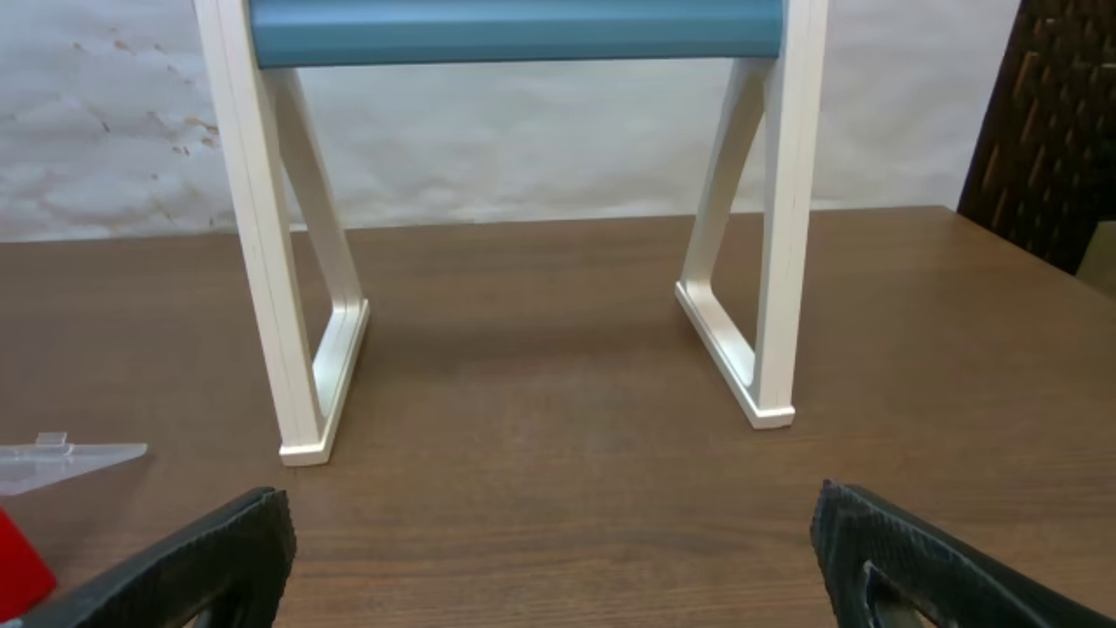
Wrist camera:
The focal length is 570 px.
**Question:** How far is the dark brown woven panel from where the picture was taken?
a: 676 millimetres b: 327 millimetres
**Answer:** a

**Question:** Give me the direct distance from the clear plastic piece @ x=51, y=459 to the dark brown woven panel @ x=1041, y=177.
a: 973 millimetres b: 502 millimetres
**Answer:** a

